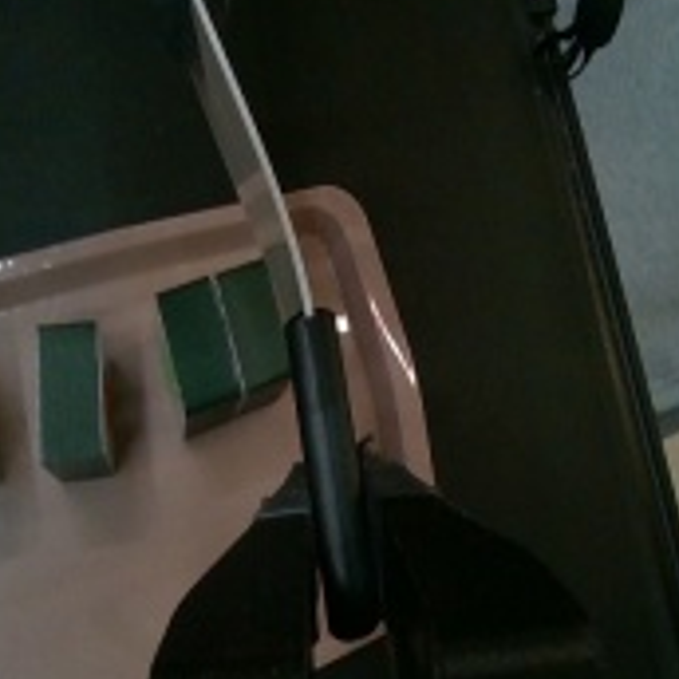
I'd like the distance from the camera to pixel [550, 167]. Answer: About 341mm from the camera.
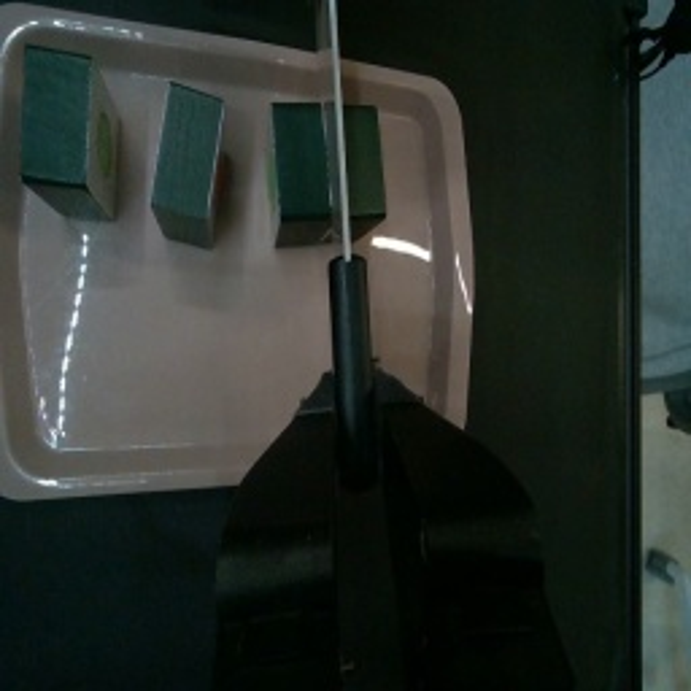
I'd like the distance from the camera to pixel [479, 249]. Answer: About 228mm from the camera.
